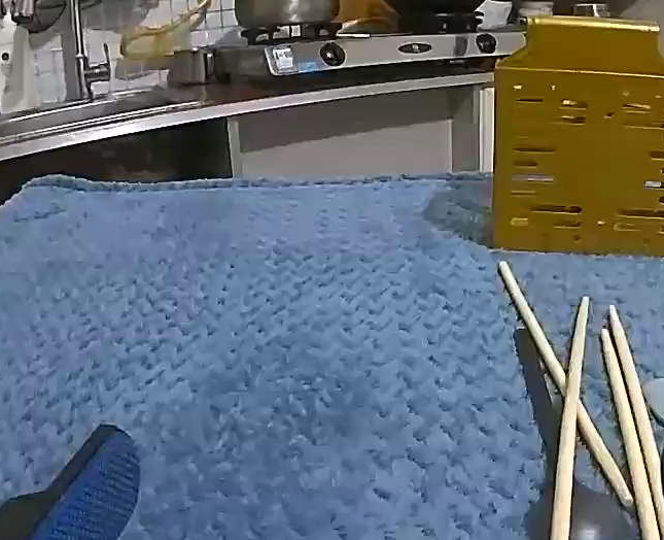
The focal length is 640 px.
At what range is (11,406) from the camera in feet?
0.953

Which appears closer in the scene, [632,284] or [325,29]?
[632,284]

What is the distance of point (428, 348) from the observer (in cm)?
32.6

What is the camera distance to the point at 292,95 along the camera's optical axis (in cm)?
117.6

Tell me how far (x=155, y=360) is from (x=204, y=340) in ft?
0.100

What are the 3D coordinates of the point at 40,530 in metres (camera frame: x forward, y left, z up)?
(0.080, 0.043, -0.037)

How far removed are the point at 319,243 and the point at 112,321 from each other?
0.542 ft

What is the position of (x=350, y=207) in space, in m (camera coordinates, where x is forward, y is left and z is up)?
(0.544, -0.016, 0.053)

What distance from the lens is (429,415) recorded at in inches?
10.83

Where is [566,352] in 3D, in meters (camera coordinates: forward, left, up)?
(0.310, -0.120, -0.043)

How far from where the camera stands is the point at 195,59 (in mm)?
1520

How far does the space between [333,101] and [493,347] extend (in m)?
1.054

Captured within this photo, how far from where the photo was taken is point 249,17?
133.4 centimetres

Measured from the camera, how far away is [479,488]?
22.9 centimetres

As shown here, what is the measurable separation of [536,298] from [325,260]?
0.147 meters

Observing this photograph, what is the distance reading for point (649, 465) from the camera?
22.2cm

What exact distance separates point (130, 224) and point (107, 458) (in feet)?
1.500

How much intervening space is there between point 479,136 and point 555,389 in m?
1.224

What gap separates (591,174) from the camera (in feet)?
1.316

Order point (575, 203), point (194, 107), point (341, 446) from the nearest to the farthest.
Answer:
point (341, 446)
point (575, 203)
point (194, 107)

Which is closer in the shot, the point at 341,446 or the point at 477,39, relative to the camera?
the point at 341,446

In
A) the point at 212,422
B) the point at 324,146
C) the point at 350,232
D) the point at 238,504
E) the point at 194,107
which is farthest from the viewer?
the point at 324,146

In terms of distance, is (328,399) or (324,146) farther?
(324,146)
